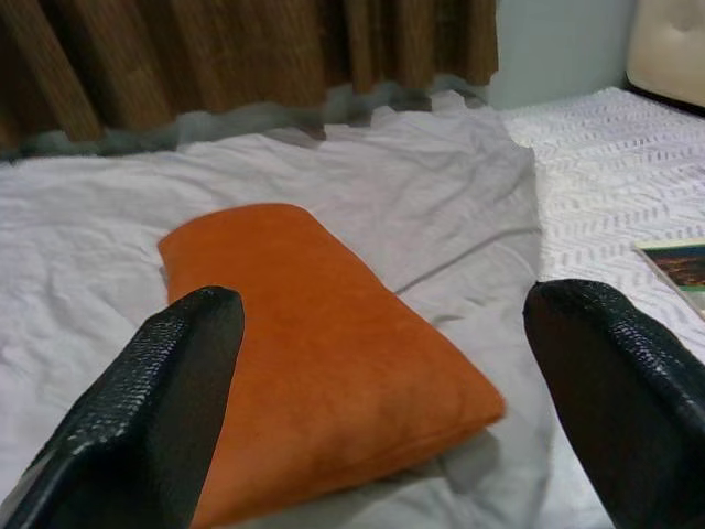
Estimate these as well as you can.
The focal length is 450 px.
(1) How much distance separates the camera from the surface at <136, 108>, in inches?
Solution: Roughly 37.8in from the viewpoint.
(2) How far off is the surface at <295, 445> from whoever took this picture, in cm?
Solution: The camera is 28.0cm from the surface at <295, 445>.
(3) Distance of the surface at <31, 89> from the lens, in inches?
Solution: The depth is 37.8in.
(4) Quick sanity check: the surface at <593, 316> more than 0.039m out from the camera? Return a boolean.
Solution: true
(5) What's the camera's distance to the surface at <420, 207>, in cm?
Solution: 73.0cm, roughly.
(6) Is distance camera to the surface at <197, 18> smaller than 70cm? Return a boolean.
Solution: false
